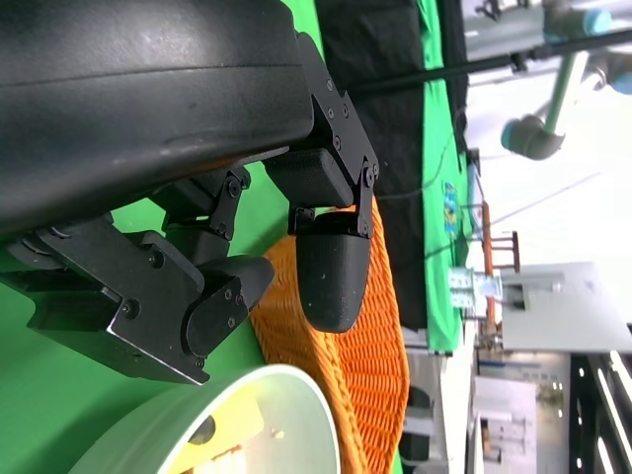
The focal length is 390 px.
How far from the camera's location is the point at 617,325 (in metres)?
1.124

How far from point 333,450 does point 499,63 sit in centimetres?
67.4

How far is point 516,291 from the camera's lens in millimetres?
1358

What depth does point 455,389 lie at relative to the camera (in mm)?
1264

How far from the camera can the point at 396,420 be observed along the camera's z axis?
454mm

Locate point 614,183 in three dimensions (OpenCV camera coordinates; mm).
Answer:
(1182, -220, 1545)

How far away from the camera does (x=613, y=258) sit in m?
1.685

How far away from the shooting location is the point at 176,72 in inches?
2.48

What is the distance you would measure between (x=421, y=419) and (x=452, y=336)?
39.6 centimetres

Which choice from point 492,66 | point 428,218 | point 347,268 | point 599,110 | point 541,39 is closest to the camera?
point 347,268

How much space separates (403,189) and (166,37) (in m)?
0.805

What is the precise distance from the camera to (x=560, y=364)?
5.897 meters

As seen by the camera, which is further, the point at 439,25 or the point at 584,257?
the point at 584,257

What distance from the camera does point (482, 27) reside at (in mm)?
1276

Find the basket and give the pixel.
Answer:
[346,366]

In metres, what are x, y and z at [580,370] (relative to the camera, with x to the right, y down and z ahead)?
(3.587, 1.857, 5.321)

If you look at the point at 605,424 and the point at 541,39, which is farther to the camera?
the point at 605,424

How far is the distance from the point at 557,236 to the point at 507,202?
26.1cm
